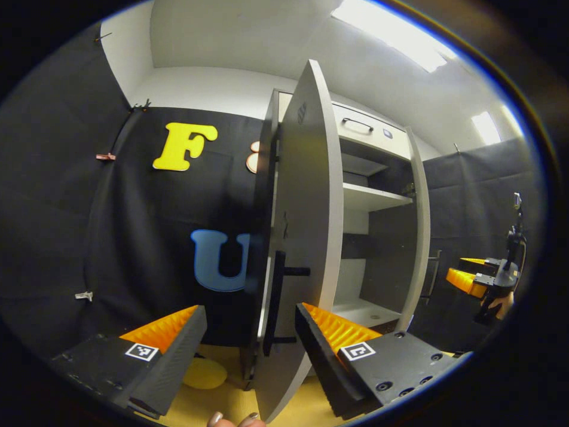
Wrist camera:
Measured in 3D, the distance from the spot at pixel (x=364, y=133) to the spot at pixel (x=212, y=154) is 69cm.
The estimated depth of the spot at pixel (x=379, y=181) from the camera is 77cm.
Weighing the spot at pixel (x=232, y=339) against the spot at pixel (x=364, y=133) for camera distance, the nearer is the spot at pixel (x=364, y=133).
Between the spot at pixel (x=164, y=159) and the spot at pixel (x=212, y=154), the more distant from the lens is the spot at pixel (x=212, y=154).
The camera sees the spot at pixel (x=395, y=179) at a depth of 68cm.
